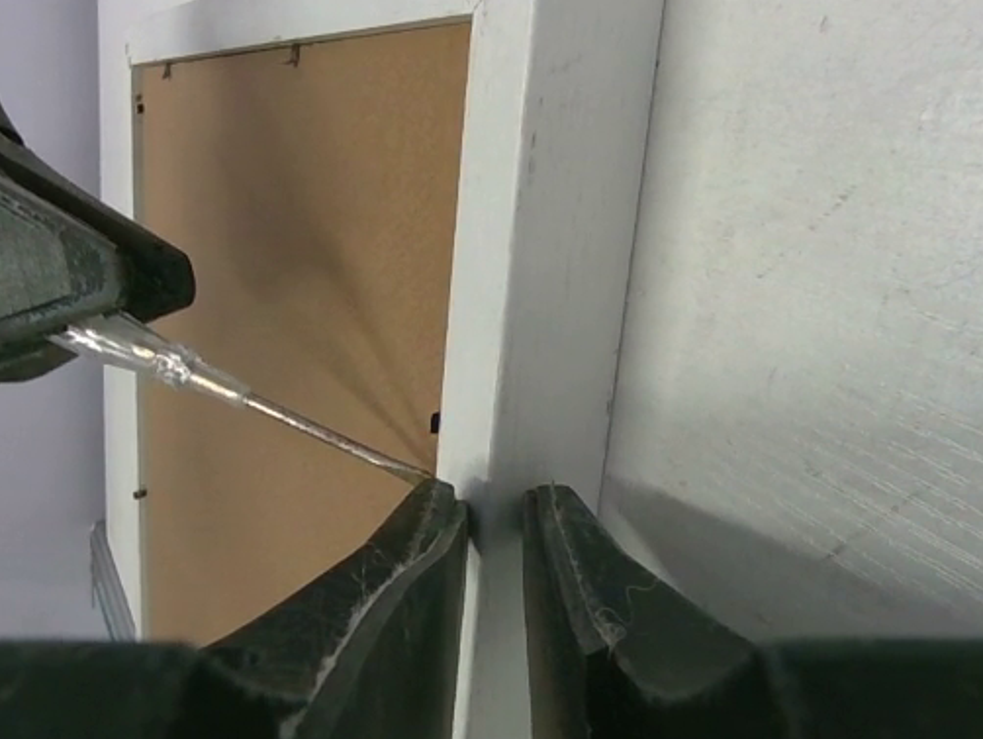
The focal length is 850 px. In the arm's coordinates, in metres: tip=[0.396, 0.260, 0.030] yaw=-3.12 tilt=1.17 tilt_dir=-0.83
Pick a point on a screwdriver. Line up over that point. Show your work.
Screwdriver: at (110, 338)
Where the gripper would land: (493, 499)
Error right in the image ≈ -0.089 m
Error up in the image ≈ 0.026 m
Image right, in the arm's axes = (cos(yaw), sin(yaw)) = (cos(-3.12), sin(-3.12)) = (-1.000, -0.022)
Image up, in the arm's axes = (-sin(yaw), cos(yaw)) = (0.022, -1.000)
Move = error right × image right + error up × image up = -0.089 × (-1.000, -0.022) + 0.026 × (0.022, -1.000) = (0.090, -0.024) m
Target = tip + move = (0.396, 0.260) + (0.090, -0.024) = (0.486, 0.236) m
Length of the move = √(0.090² + (-0.024)²) = 0.093 m
Lined up before the move (within 0.02 m)? 0.093 ≥ 0.02, so no
